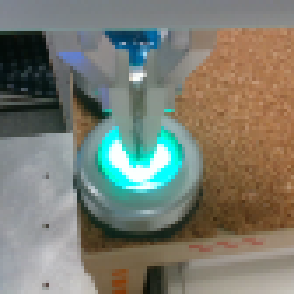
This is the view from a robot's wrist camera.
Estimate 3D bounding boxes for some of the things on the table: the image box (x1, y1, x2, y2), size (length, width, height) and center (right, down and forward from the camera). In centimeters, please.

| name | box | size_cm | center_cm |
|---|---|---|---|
| silver round push light | [77, 116, 203, 234] | [6.3, 5.7, 4.0] | [-0.4, 1.6, 19.6] |

